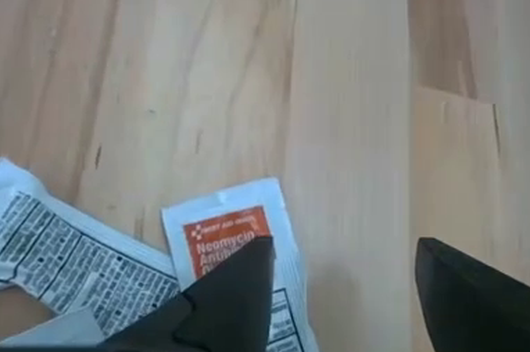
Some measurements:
Query: Is the orange-labelled packet @ (287, 269) on the gripper's right or left side?
a. left
b. right
Result: a
Query: Operator here: in the gripper camera, should I jog up or down to aim at the orange-labelled packet @ (287, 269)?
a. up
b. down
Result: b
